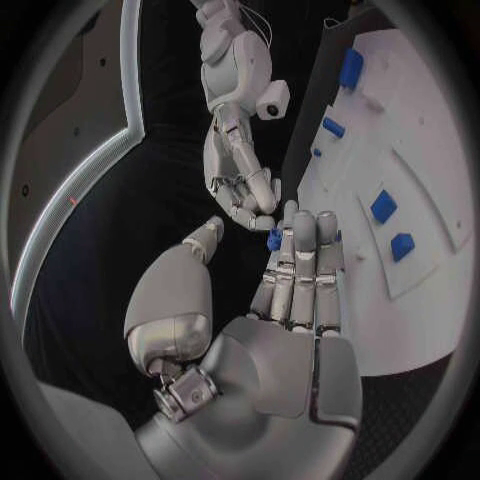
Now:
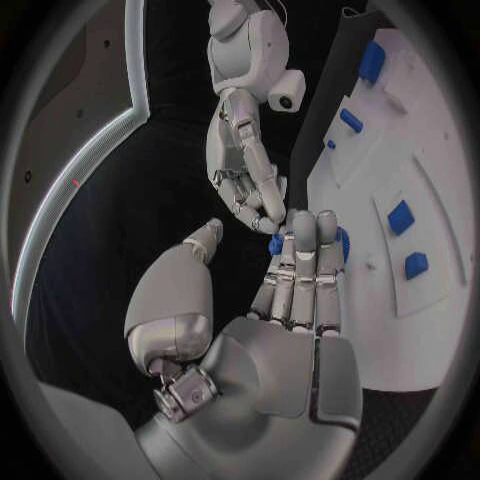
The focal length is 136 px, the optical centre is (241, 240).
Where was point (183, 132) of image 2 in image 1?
[178, 151]
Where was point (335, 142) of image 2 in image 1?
[321, 150]
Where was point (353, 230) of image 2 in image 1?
[341, 227]
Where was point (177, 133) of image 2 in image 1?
[172, 152]
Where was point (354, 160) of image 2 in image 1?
[338, 164]
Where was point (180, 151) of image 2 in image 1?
[175, 170]
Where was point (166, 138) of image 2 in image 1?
[161, 157]
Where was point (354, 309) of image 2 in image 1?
[347, 299]
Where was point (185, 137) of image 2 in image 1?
[180, 156]
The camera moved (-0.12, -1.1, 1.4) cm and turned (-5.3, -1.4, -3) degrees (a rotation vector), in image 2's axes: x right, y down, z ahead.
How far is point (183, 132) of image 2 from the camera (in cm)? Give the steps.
In image 1: (178, 151)
Lens distortion: too large to triangulate
Estimated depth ~ 131.6 cm
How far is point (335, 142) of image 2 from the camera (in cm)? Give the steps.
In image 1: (321, 150)
Lens distortion: too large to triangulate
Estimated depth ~ 21.0 cm
